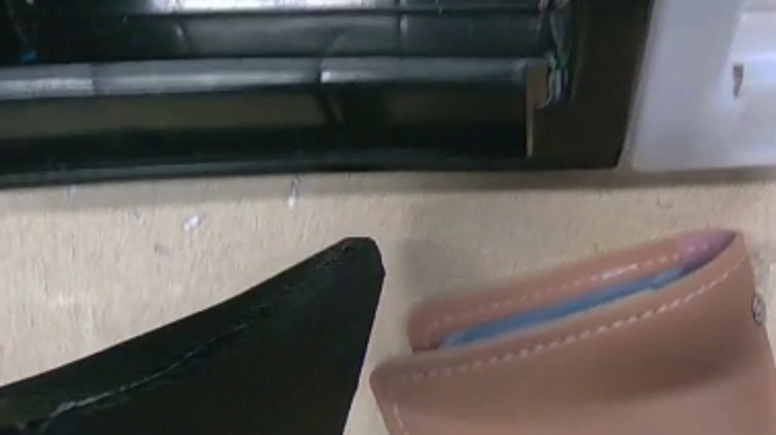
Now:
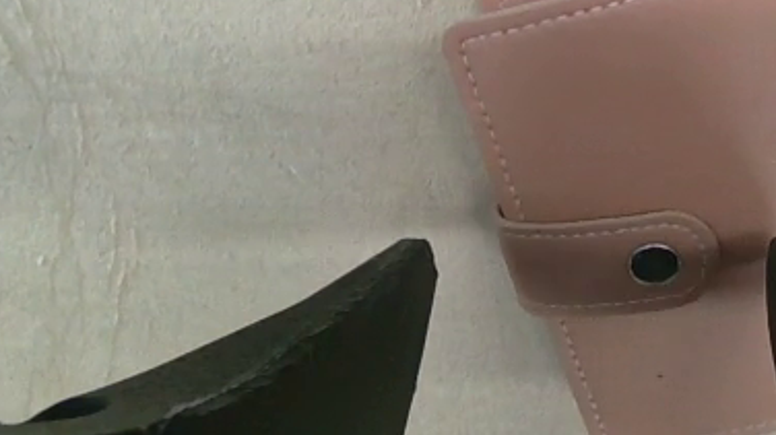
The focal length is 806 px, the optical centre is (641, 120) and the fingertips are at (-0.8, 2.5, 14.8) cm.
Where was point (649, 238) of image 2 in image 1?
out of view
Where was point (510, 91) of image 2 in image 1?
[432, 430]
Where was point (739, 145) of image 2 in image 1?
out of view
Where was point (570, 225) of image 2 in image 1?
out of view
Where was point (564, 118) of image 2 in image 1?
out of view
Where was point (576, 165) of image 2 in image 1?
out of view
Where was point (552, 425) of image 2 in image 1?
out of view
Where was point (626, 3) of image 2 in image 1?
[550, 347]
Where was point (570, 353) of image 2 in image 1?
out of view
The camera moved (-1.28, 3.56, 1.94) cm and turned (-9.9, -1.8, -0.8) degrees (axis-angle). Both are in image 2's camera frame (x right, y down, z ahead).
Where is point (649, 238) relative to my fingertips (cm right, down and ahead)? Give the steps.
In image 1: out of view, so can't triangulate
Estimated depth ≈ 15.0 cm
Right of the camera = (x − centre x) × depth ÷ focal length = (649 − 641) × 15.0 ÷ 806 = 0.1 cm
Down from the camera = (y − centre y) × depth ÷ focal length = (238 − 120) × 15.0 ÷ 806 = 2.2 cm
Offset = (right, down, depth) − fingertips = (0.1, 2.2, 15.0) − (-0.8, 2.5, 14.8) = (0.9, -0.3, 0.2) cm
Is that point where the fingertips would close? yes
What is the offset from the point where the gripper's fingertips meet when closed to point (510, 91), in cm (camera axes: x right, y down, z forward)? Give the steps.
In image 1: (432, 430)
Lens distortion: small
With the camera's turn undone = (432, 430) rotated by (9.9, 1.8, 0.8) degrees = (465, 274)
Disparity in y = 274 − 91 = 183 px
Pixels from centre = 274 − 120 = 154 px
Depth = (focal length × move down − pixels from centre × move ahead) ÷ disparity = (806 × 3.56 − 154 × 1.94) ÷ 183 = (2869.36 − 298.76) ÷ 183 = 2570.6 ÷ 183 = 14.0 cm
Right of the camera = (x − centre x) × depth ÷ focal length = (510 − 641) × 14.0 ÷ 806 = -2.3 cm
Down from the camera = (y − centre y) × depth ÷ focal length = (91 − 120) × 14.0 ÷ 806 = -0.5 cm
Offset = (right, down, depth) − fingertips = (-2.3, -0.5, 14.0) − (-0.8, 2.5, 14.8) = (-1.5, -3.0, -0.8) cm
Is that point where the fingertips would close? no
